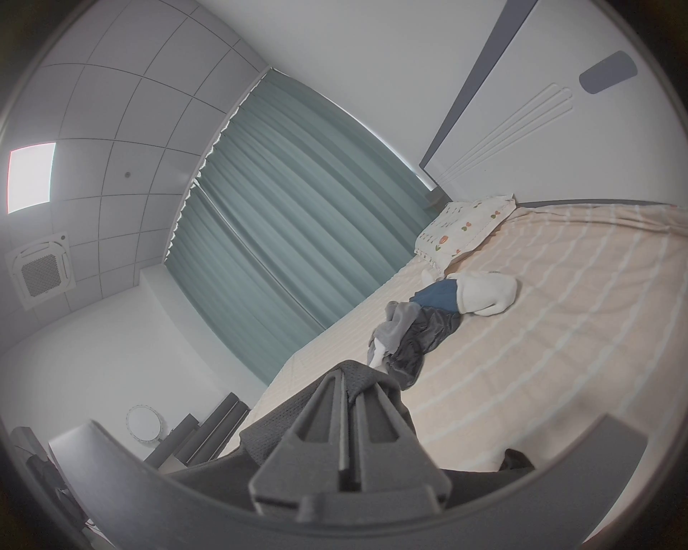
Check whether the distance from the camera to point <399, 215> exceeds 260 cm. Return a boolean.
false
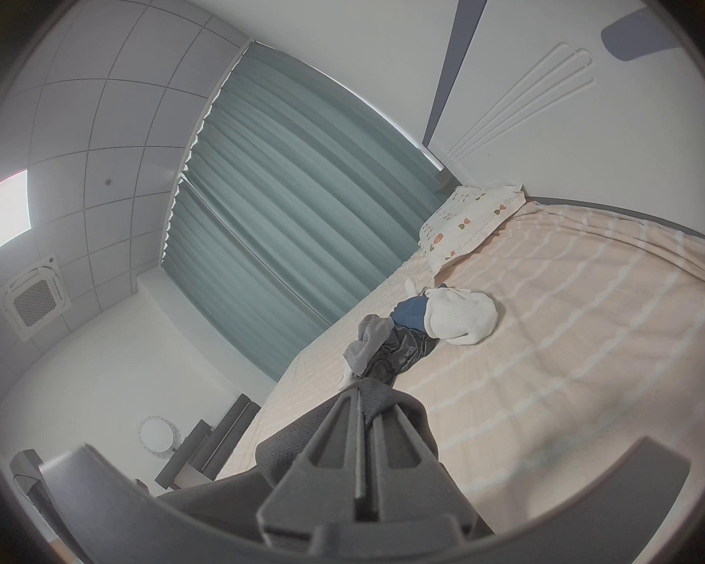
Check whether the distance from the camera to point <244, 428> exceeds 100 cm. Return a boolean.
true
